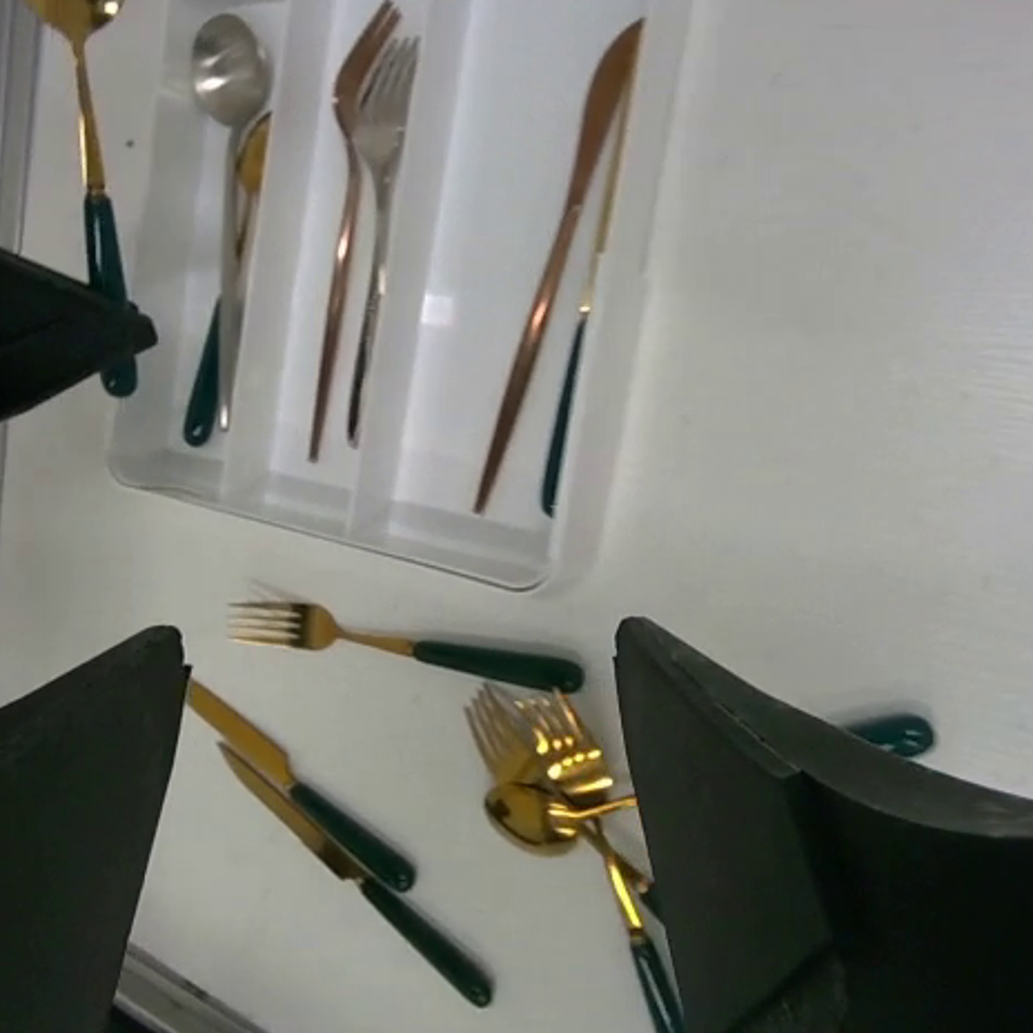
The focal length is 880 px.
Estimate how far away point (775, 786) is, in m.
0.080
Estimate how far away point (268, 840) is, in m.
0.480
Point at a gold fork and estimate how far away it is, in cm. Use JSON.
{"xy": [303, 626], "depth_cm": 45.6}
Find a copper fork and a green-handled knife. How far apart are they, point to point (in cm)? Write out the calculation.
Copper fork: pixel (372, 41), depth ~ 40.6 cm
Green-handled knife: pixel (441, 953), depth ~ 41.5 cm
Gap across the image ~ 43.0 cm
Depth gap = 41.5 - 40.6 = 0.9 cm
Total distance = sqrt(gap across the image**2 + depth gap**2) = sqrt(43.0**2 + 0.9**2) = 43.0 cm
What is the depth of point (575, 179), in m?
0.367
